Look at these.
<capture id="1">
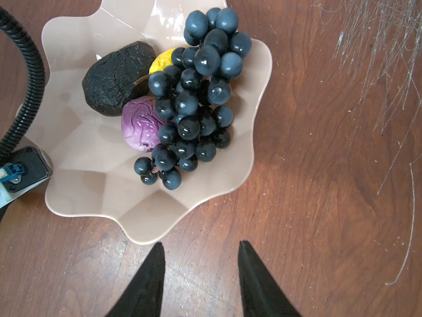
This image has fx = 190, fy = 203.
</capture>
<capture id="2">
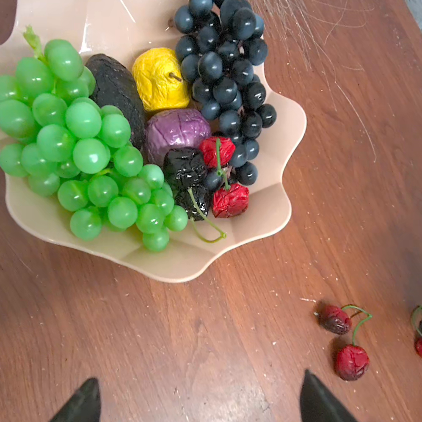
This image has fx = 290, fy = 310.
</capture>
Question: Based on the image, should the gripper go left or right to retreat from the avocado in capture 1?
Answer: right

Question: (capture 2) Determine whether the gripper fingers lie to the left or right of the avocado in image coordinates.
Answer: right

